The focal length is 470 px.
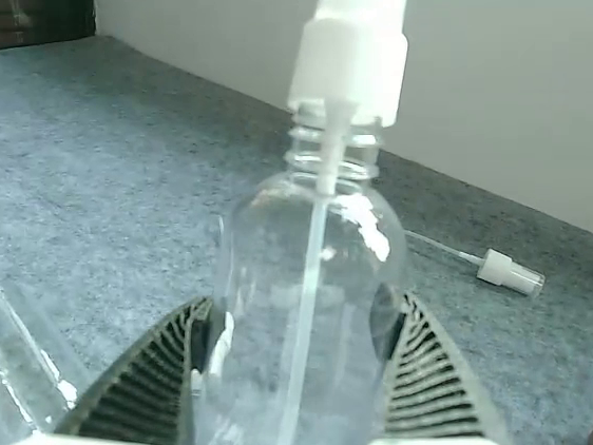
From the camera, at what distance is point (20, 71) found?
0.564 m

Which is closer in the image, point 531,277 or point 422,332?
point 422,332

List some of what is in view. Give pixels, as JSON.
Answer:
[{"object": "clear bottle", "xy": [307, 243]}]

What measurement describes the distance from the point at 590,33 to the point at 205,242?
0.337 metres

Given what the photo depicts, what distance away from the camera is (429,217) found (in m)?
0.413

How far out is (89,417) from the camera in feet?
0.257

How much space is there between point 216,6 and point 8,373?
472 mm

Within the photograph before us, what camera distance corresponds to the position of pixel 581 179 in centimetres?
41.7

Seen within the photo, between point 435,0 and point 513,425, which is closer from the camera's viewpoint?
point 513,425

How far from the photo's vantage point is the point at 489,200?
45.1 centimetres

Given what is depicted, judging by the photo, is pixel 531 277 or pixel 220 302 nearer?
pixel 220 302

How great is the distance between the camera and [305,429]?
0.345 ft

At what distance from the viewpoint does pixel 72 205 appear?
36.2cm

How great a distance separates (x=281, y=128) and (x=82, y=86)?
0.237m

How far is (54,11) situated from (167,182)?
42.1 centimetres

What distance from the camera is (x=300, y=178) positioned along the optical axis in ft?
0.313

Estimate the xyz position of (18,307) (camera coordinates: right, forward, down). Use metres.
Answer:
(-0.160, 0.275, 0.049)

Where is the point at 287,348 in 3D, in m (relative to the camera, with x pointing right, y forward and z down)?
(-0.002, 0.100, 0.026)
